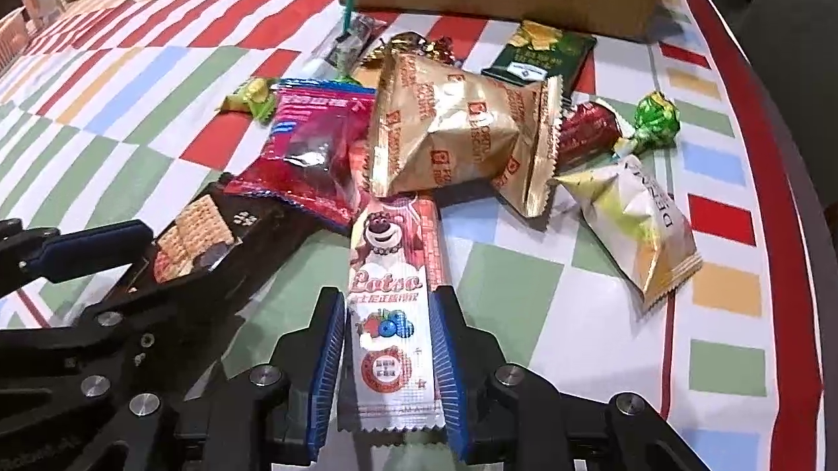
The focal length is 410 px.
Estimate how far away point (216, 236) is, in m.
0.144
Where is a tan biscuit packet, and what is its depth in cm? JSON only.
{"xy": [444, 125], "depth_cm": 14.2}
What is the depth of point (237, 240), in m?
0.141
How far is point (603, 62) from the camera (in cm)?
22.2
